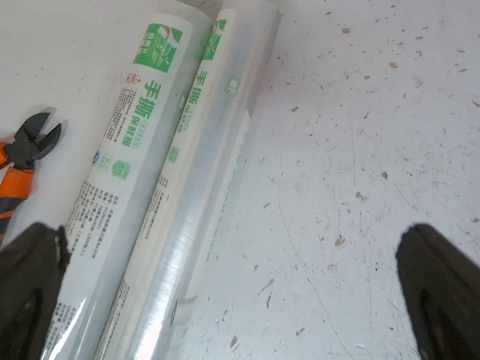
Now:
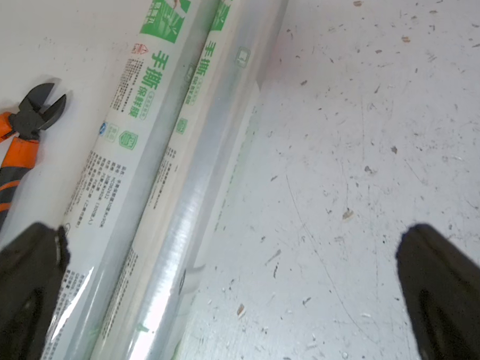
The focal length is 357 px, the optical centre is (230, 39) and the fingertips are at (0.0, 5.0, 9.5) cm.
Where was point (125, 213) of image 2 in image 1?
[117, 243]
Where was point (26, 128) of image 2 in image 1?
[21, 158]
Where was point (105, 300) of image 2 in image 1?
[96, 334]
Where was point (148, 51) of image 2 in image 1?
[141, 81]
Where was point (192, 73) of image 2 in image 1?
[184, 102]
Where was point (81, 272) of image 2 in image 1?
[73, 305]
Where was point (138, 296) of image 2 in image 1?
[130, 329]
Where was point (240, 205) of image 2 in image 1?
[232, 233]
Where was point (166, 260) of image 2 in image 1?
[158, 292]
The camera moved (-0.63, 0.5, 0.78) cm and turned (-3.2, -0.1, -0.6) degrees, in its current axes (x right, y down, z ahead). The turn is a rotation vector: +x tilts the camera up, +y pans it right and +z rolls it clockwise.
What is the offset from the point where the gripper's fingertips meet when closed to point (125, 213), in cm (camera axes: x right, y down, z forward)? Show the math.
Match in image 1: (117, 243)
Lens distortion: small
With the camera's turn undone = (117, 243) rotated by (3.2, 0.1, 0.6) degrees = (119, 216)
Shift in x = 119 − 125 = -6 px, too small to triangulate
Depth by eye ≈ 22.1 cm
Right of the camera ≈ -6.5 cm
Down from the camera ≈ 10.1 cm
Offset = (right, down, depth) − fingertips = (-6.5, 10.1, 22.1) − (0.0, 5.0, 9.5) = (-6.5, 5.1, 12.6) cm
Between the fingers? no
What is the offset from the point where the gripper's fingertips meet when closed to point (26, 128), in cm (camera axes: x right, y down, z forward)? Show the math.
Match in image 1: (21, 158)
Lens distortion: small
With the camera's turn undone = (21, 158) rotated by (3.2, 0.1, 0.6) degrees = (24, 134)
Shift in y = 134 − 128 = 6 px, too small to triangulate
Depth by eye ≈ 26.5 cm
Right of the camera ≈ -15.2 cm
Down from the camera ≈ 6.2 cm
Offset = (right, down, depth) − fingertips = (-15.2, 6.2, 26.5) − (0.0, 5.0, 9.5) = (-15.2, 1.2, 17.0) cm
Between the fingers? no
